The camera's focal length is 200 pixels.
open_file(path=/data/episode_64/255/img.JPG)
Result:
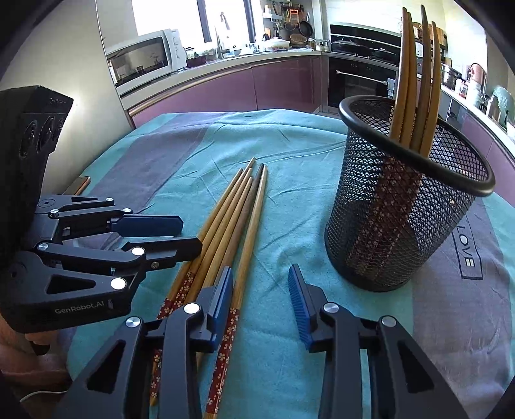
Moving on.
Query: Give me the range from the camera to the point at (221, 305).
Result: 8.7 centimeters
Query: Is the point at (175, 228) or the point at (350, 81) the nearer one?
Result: the point at (175, 228)
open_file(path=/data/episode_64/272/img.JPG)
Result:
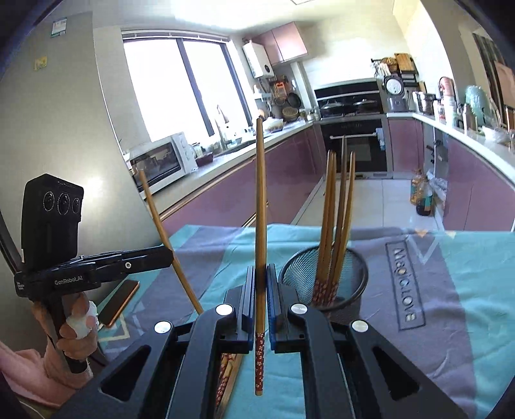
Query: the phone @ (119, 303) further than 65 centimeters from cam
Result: no
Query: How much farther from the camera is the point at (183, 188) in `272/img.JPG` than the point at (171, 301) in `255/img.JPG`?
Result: 68.8 centimeters
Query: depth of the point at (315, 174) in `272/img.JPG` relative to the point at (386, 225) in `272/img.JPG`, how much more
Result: 85.7 centimeters
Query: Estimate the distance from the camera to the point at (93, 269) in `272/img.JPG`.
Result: 9.4 centimeters
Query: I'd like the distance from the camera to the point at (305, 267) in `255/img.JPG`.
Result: 12.8 centimeters
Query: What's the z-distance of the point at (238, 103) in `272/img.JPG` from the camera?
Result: 216.7 centimeters
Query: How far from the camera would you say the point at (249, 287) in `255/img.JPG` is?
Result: 12.4 centimeters
